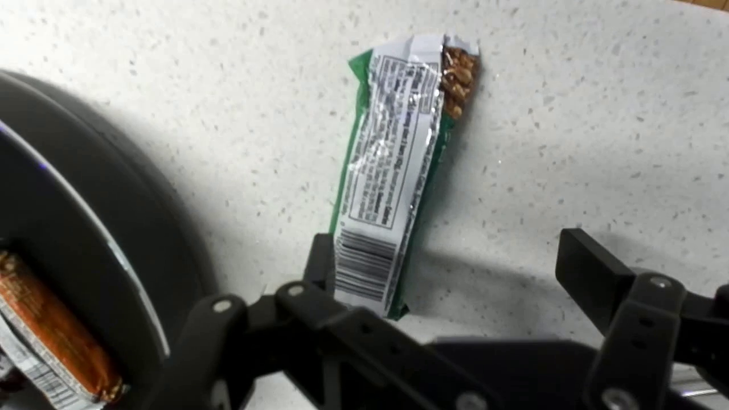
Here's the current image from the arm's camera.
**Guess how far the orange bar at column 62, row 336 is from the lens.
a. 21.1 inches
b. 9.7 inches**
b. 9.7 inches

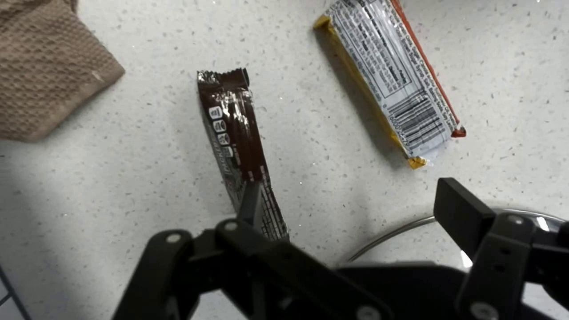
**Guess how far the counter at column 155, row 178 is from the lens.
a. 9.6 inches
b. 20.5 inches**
a. 9.6 inches

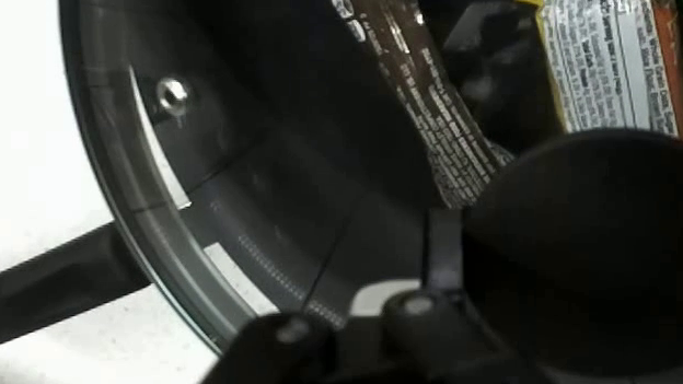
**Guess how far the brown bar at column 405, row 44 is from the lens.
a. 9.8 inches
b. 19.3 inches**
a. 9.8 inches

